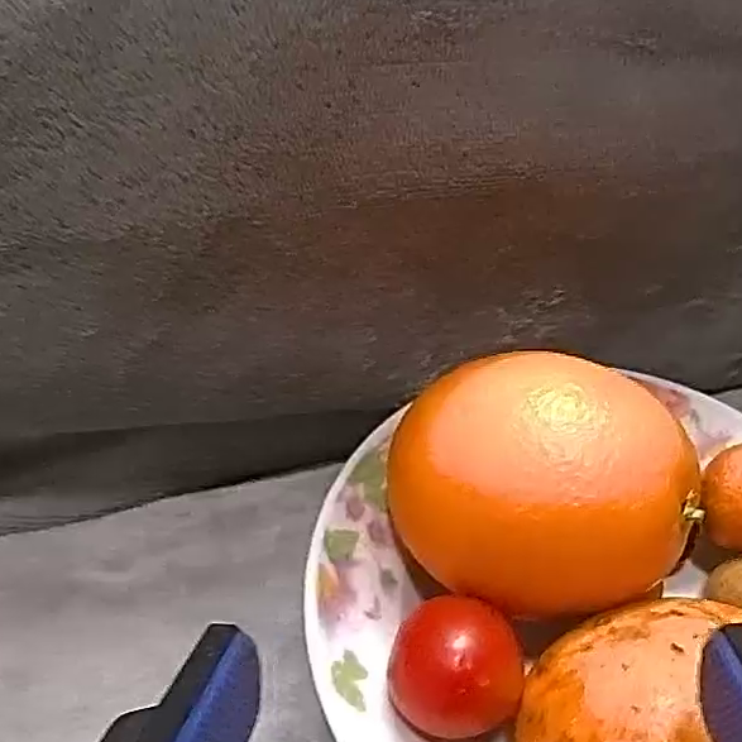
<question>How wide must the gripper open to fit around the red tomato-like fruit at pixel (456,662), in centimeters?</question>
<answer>2.9 cm</answer>
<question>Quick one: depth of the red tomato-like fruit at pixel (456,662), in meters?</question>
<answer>0.156 m</answer>
